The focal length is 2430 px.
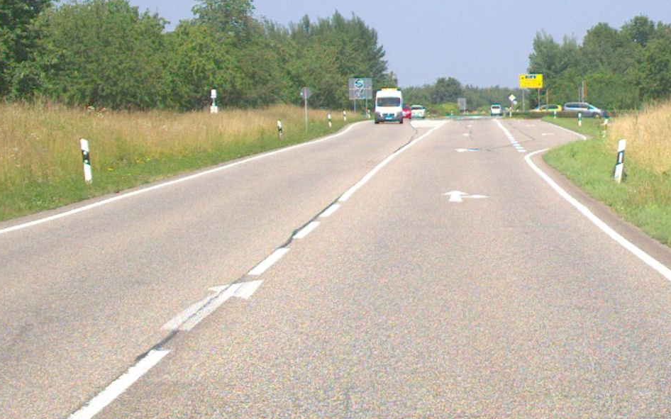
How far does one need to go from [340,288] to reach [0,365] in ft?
21.2

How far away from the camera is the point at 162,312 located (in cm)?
1892

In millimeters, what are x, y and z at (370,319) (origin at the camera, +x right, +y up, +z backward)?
(263, -817, -18206)

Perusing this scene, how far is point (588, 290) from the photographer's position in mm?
20846

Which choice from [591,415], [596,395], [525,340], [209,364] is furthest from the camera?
[525,340]

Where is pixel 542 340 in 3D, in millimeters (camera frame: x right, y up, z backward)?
(1394, -878, -16297)

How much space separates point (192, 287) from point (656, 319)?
509cm

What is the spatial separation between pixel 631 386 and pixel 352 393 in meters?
1.55

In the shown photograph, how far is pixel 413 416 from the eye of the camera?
488 inches

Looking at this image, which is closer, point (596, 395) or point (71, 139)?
point (596, 395)

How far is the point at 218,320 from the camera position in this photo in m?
18.2

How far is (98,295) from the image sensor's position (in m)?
20.5

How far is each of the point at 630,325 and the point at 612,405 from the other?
4.94m

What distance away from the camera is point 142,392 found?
1364 centimetres

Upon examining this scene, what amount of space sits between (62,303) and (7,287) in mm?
2092

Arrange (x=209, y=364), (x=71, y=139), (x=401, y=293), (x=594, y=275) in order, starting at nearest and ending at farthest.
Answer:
(x=209, y=364)
(x=401, y=293)
(x=594, y=275)
(x=71, y=139)

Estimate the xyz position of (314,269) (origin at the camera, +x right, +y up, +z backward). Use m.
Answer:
(-0.21, -0.58, -23.71)

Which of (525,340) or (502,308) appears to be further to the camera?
(502,308)

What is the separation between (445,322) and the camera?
17819 mm

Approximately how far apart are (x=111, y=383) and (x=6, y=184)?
29.1m

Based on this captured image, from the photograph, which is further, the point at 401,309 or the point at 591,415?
the point at 401,309

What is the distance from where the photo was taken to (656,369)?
47.7ft

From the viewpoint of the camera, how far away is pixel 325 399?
1320 centimetres
